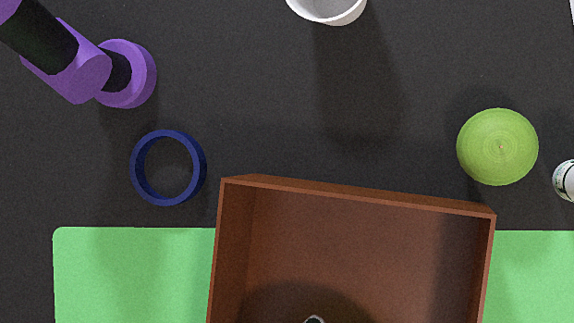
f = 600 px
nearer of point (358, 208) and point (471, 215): Point (471, 215)
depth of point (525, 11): 25.3 in
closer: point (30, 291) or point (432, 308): Point (432, 308)
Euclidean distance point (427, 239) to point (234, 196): 8.6 in
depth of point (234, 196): 24.9 in
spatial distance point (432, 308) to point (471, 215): 6.6 in
